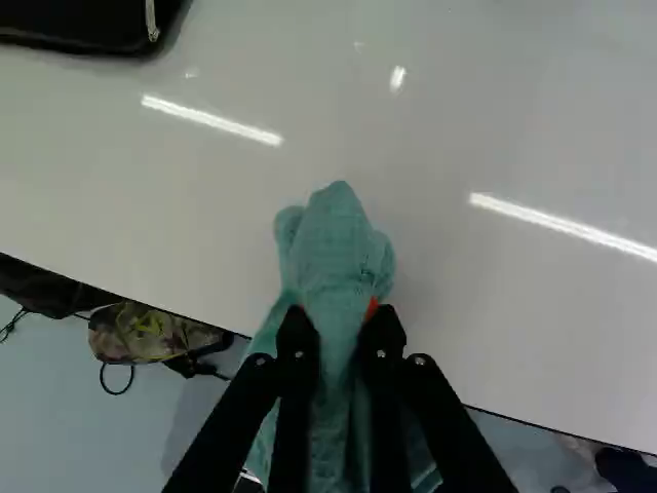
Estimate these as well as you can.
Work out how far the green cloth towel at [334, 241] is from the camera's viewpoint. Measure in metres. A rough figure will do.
0.16 metres

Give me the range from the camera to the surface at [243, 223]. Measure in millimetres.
239 millimetres

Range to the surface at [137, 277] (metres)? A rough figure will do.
0.24 metres

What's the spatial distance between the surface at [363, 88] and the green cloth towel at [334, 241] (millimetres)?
189 millimetres

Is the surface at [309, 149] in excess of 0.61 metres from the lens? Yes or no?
No

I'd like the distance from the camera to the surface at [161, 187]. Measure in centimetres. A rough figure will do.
24 centimetres

